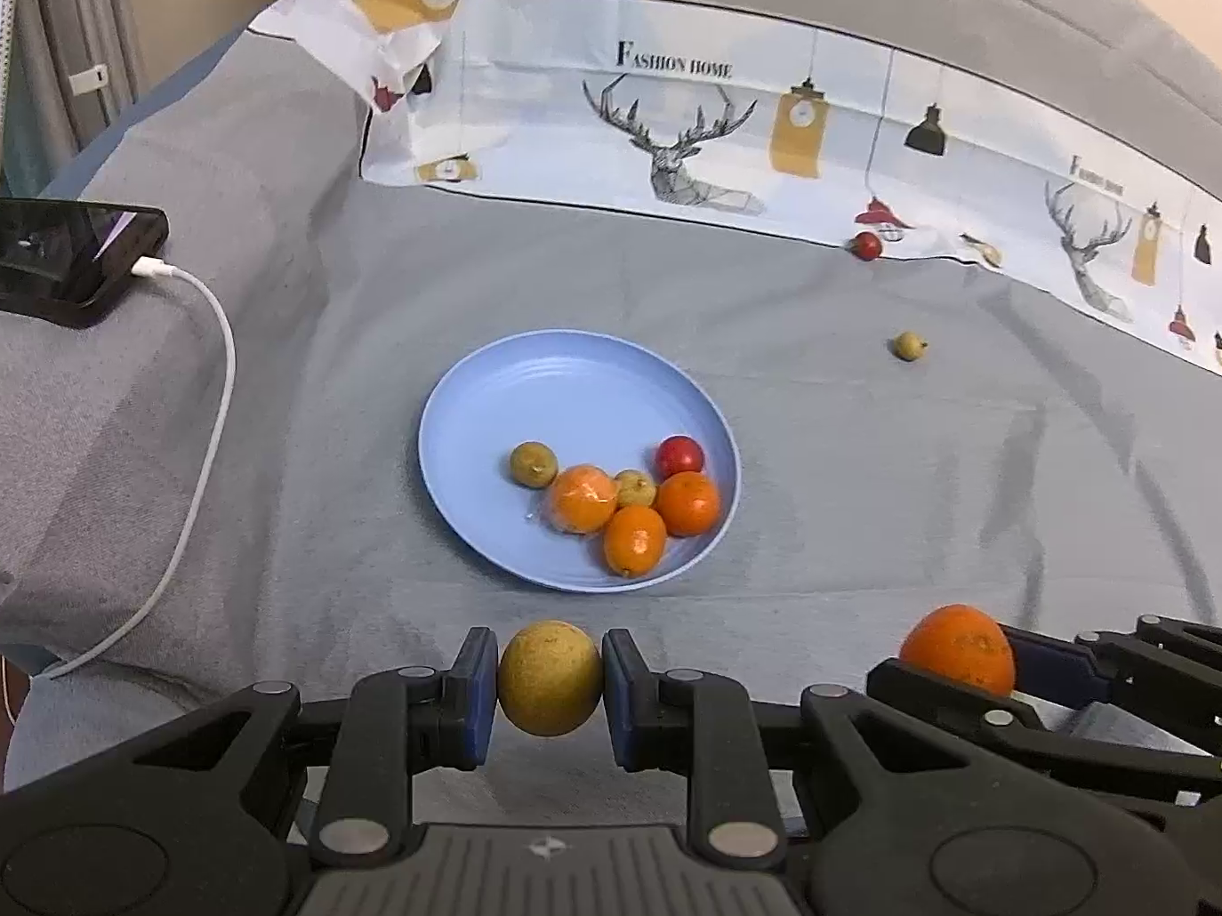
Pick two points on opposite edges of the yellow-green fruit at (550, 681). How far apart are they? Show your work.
Real size ~ 2.5 cm
Endpoints: (550, 620), (550, 737)
Size in pixels = 737 - 620 = 117 px
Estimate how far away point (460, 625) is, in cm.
34.2
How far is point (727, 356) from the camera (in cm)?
49.2
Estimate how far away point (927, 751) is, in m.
0.071
